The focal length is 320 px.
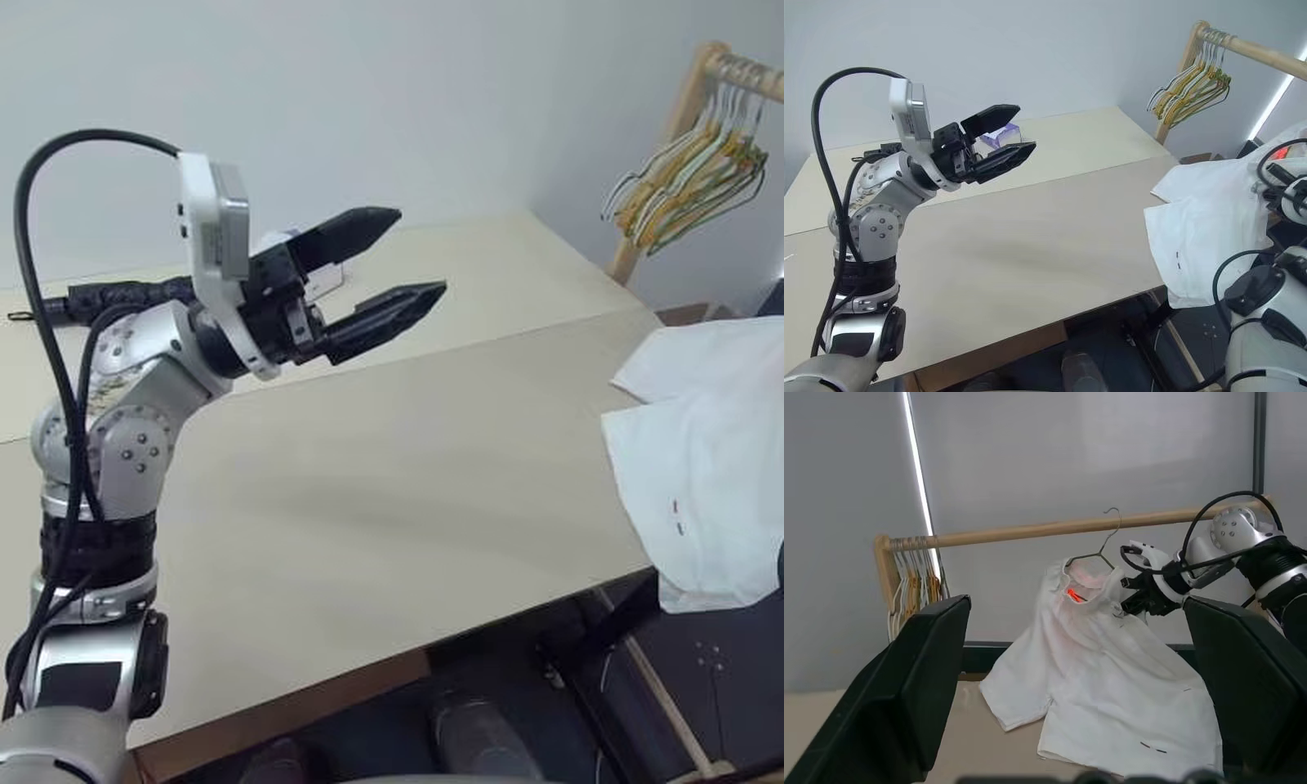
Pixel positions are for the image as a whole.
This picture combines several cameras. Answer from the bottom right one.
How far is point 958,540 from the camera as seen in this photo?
25.20 inches

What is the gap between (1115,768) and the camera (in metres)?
0.427

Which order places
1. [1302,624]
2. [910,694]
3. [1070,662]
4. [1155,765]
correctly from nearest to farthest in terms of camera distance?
[910,694] < [1302,624] < [1155,765] < [1070,662]

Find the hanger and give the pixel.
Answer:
[1099,552]

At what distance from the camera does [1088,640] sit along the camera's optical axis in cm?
58.7

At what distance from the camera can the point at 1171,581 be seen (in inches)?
16.97

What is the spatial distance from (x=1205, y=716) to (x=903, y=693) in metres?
0.524

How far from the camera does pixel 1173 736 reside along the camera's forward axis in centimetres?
46.4

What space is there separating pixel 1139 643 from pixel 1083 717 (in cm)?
15.6

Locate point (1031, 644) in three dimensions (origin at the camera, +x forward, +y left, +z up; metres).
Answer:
(0.624, 0.024, -0.108)

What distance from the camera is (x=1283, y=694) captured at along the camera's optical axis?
62 millimetres

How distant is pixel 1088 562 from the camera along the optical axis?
2.023 ft

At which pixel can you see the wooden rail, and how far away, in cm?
[1030, 533], 64.2 cm

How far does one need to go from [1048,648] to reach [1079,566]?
0.542 feet

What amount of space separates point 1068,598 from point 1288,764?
0.524 metres

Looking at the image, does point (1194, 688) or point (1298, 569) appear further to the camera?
point (1194, 688)

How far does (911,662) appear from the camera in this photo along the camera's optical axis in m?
0.066

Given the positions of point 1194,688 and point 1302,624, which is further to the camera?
point 1194,688

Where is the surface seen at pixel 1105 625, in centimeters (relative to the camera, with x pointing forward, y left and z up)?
(56.8, -10.9, -6.4)
